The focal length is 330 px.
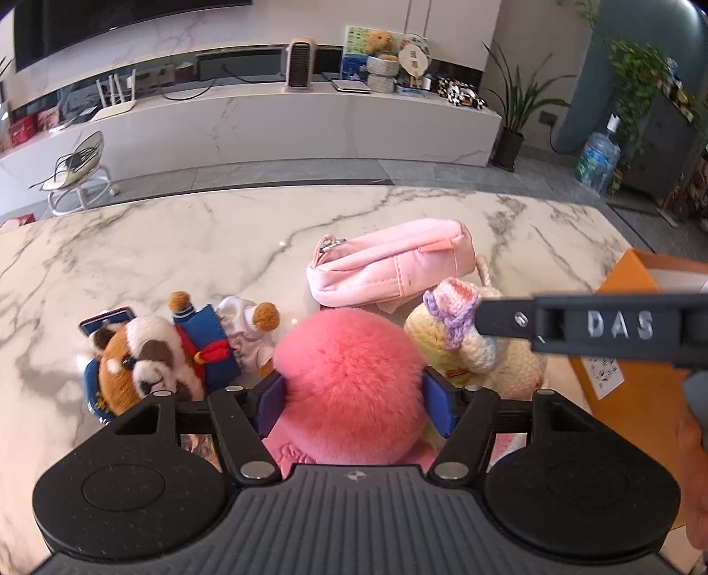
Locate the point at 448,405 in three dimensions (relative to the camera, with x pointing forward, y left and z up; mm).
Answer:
(100, -30, -36)

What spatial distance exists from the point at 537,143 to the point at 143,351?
2.39 meters

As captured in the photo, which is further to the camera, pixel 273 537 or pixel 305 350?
pixel 305 350

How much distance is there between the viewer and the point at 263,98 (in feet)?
3.53

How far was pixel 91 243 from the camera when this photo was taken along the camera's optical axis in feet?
0.92

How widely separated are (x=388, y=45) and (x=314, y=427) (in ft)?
5.07

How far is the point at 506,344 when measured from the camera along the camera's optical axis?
0.18 meters

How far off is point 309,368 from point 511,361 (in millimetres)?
137

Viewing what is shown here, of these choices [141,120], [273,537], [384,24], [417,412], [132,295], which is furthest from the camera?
[384,24]

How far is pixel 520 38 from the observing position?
1228 mm

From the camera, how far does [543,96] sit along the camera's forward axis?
153.3 cm

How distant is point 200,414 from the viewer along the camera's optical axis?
8.6 cm

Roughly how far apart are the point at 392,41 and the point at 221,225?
1.37m

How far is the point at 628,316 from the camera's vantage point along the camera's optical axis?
0.283ft

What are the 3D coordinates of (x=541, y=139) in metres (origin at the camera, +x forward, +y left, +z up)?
(1.789, -1.256, 1.052)

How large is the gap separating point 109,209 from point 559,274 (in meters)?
0.56

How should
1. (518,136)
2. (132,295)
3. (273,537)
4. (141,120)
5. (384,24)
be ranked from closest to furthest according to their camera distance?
(273,537) → (132,295) → (141,120) → (384,24) → (518,136)

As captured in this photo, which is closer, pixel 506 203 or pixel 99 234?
pixel 99 234

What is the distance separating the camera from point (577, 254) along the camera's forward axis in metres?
0.38

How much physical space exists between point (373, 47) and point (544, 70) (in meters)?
1.11

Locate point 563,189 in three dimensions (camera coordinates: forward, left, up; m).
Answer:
(1.619, -1.240, 0.636)

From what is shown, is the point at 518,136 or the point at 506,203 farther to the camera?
the point at 518,136

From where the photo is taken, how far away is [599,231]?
1.475ft
